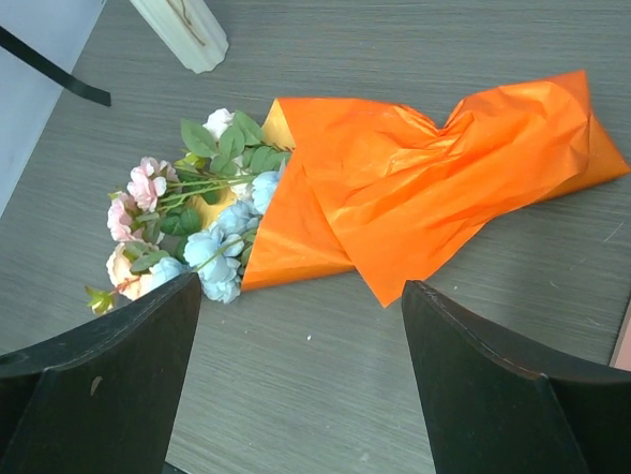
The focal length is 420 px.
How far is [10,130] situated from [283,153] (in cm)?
56.3

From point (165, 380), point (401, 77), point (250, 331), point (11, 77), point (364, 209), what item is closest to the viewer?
point (165, 380)

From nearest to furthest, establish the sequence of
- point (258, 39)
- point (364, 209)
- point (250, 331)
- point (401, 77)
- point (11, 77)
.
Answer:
point (364, 209) < point (250, 331) < point (401, 77) < point (258, 39) < point (11, 77)

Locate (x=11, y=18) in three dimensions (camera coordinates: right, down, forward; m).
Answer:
(-0.520, -0.373, 0.699)

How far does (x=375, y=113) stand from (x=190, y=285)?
393 millimetres

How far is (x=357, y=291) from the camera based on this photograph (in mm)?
484

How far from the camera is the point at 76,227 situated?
0.64 m

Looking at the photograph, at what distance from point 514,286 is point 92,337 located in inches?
17.17

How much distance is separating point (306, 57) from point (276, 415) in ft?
1.58

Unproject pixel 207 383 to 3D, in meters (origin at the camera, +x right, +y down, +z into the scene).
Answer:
(-0.131, 0.177, 0.504)

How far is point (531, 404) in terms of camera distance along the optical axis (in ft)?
0.22

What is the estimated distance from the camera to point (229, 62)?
644 millimetres

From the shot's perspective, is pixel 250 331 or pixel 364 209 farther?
pixel 250 331

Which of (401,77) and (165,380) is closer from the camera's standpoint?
(165,380)

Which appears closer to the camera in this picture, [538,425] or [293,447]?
[538,425]

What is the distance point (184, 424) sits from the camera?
49.7 cm

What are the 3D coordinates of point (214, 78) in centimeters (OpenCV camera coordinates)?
(-15.6, -24.4, 64.3)

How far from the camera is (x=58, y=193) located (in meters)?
0.67

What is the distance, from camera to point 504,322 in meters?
0.43

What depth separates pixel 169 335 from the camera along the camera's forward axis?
119 millimetres

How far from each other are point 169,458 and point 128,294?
203 mm

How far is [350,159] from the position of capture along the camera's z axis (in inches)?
18.65

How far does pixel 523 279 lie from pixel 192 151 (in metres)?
0.40
